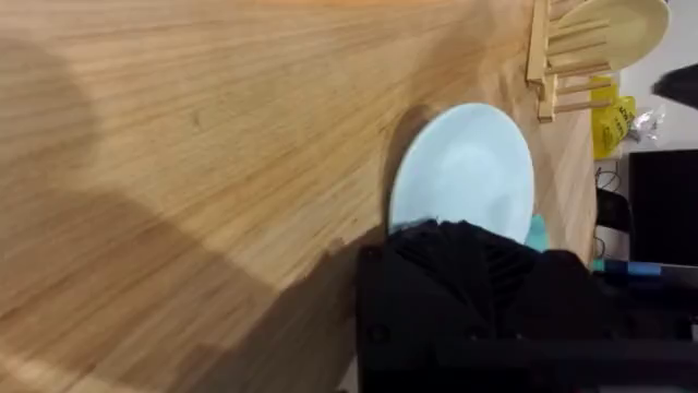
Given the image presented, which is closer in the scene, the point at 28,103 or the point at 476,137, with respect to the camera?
the point at 28,103

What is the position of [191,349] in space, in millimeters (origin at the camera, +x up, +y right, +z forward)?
(-41, -43, 110)

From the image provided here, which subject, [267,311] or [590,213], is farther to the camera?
[590,213]

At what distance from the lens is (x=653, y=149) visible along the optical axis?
1.980m

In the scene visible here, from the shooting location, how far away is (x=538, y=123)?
472mm

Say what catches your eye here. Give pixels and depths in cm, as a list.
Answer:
- rack [561, 70]: 43.9 cm

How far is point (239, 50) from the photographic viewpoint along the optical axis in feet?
0.406

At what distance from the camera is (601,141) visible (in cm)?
189.5

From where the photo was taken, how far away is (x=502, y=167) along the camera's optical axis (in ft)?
0.696

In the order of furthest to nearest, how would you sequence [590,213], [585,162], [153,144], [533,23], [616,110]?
[616,110] > [590,213] > [585,162] > [533,23] > [153,144]

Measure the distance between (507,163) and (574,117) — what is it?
59.8cm

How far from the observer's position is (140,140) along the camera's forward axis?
99 mm

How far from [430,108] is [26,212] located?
0.200 meters

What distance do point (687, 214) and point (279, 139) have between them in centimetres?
228.2

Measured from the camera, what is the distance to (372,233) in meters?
0.183

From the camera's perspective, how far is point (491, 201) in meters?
0.213

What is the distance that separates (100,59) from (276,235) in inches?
2.78

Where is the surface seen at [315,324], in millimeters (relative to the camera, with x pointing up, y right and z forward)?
(-48, -12, 152)
